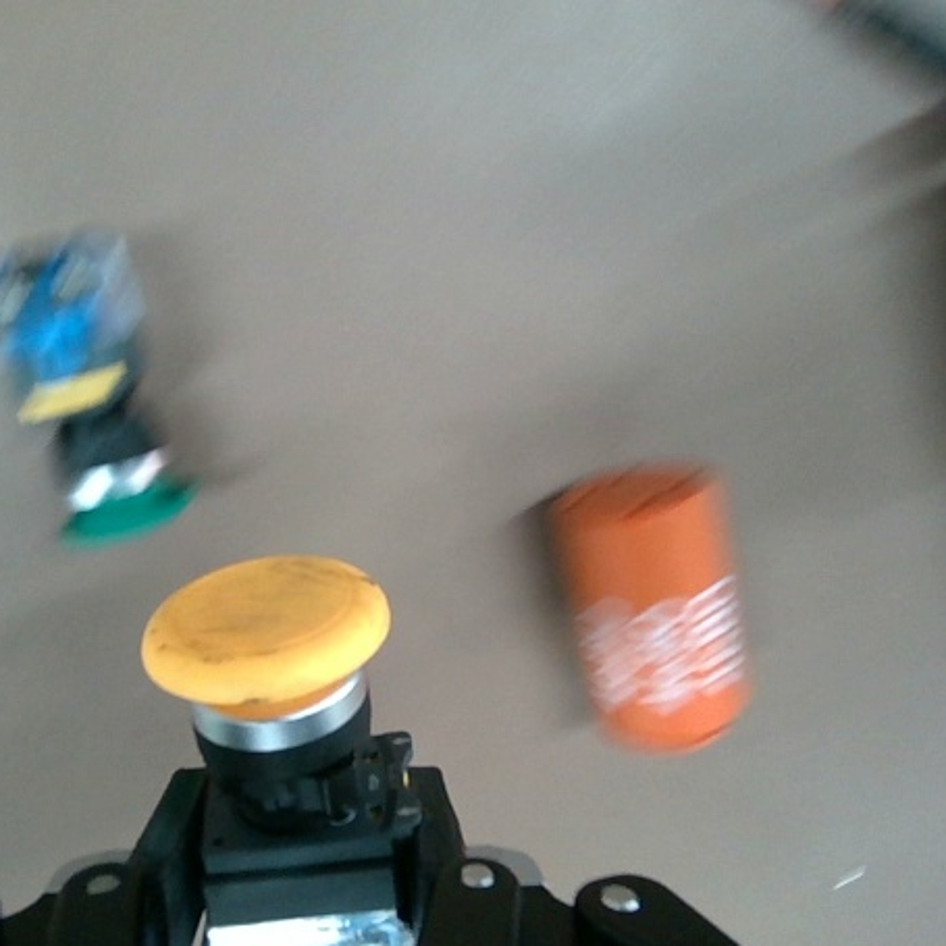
Does the yellow-capped button located at (254, 639) measure over 7.2 cm across?

No.

Across the image, toward the yellow-capped button located at (254, 639), which way does the orange cylinder located at (641, 531) need to go? Left or right?

Left.

If the robot picked up the orange cylinder located at (641, 531) and carried it to the yellow-capped button located at (254, 639), would that object end up farther from the camera or closer to it than where it started?

Closer.

